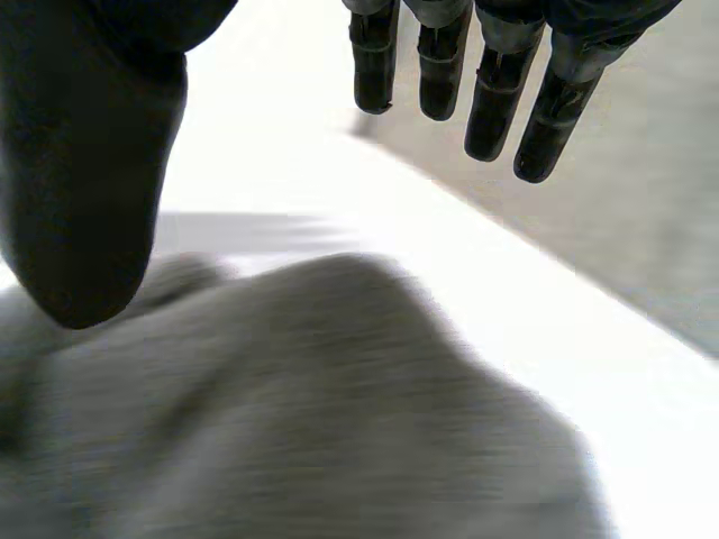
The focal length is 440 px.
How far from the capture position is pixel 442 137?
0.81 meters

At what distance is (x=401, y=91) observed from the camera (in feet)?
2.83

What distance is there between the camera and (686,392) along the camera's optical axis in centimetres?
45.2

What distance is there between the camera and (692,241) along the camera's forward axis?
0.56 m

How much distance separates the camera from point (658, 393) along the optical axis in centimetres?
43.2

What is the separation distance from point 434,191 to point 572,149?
0.726ft

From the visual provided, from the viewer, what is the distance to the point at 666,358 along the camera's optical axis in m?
0.50

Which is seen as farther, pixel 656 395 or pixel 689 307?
pixel 689 307

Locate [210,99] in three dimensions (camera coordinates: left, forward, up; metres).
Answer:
(0.229, 0.695, 0.263)

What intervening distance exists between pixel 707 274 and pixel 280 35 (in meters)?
0.70

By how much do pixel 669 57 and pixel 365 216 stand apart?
1.431ft

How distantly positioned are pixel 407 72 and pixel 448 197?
0.27m

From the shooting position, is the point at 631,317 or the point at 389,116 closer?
the point at 631,317

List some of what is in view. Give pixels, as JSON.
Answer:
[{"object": "towel", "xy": [316, 417]}]

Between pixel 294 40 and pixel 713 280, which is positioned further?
pixel 294 40

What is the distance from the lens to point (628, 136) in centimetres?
59.5

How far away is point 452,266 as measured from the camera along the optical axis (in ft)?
1.66

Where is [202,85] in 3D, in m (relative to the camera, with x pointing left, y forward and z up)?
(0.235, 0.677, 0.277)
